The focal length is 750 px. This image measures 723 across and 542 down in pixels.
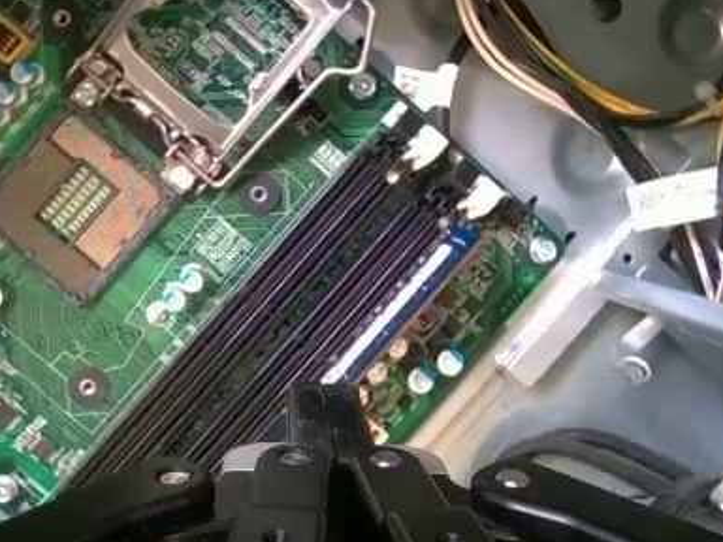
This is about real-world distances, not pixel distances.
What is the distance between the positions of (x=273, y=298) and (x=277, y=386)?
0.026m

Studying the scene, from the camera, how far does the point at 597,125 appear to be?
0.226 meters

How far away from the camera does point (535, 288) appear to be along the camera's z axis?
24.0 cm

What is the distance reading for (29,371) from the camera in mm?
208

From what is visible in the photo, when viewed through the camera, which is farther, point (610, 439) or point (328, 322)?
point (610, 439)

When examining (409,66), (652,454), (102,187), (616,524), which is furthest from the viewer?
(652,454)

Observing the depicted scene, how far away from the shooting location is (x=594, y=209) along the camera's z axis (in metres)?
0.241

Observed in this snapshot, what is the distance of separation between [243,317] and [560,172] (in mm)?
108

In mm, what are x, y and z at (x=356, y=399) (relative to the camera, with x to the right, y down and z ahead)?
(-1, 25, 150)

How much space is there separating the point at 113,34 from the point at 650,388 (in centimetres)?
20.0

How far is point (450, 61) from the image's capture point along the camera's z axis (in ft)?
0.710

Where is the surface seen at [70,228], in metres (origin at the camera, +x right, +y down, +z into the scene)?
(-0.083, -0.012, 0.204)

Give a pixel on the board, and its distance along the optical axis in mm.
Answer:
(119, 371), 213 mm

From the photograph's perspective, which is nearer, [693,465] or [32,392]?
[32,392]

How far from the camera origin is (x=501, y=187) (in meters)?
0.226

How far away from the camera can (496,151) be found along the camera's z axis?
233mm

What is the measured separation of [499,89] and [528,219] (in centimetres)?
4.1

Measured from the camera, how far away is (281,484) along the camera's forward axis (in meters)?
0.110
